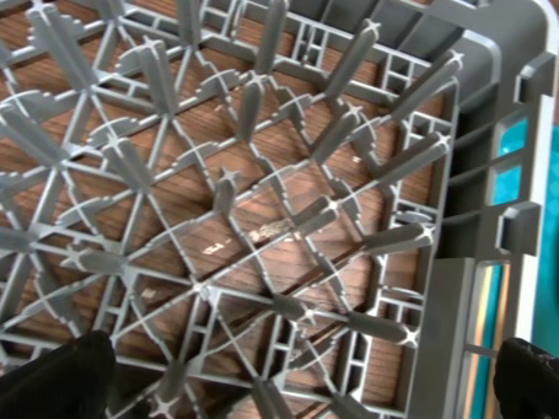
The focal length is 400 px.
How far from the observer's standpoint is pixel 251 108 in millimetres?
221

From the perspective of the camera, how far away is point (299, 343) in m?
0.258

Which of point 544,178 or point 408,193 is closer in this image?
point 544,178

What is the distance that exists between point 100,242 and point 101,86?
0.104m

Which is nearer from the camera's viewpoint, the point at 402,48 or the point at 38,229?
the point at 38,229

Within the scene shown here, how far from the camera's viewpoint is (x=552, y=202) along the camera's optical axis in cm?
31.9

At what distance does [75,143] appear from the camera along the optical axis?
26.4cm

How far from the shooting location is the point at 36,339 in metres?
0.241

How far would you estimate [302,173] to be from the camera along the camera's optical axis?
29.6cm

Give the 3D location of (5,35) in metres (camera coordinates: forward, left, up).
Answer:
(0.278, 0.182, 0.116)

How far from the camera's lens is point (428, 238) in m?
0.200

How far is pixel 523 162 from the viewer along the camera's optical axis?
0.217m

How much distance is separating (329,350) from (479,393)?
0.120 meters

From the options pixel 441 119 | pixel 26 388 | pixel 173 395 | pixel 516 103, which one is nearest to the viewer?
pixel 26 388

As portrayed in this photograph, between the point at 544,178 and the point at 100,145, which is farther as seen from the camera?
the point at 100,145

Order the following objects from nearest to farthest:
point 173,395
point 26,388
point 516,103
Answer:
point 26,388 → point 173,395 → point 516,103

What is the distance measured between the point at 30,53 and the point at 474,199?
30.6 cm

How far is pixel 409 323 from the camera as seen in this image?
0.927ft

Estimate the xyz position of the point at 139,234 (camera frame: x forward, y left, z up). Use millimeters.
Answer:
(264, 90, -16)

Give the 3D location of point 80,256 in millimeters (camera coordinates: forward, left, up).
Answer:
(179, 86, -20)

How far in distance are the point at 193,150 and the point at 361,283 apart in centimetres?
14.8

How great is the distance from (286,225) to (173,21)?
162 mm

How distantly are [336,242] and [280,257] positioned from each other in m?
0.042
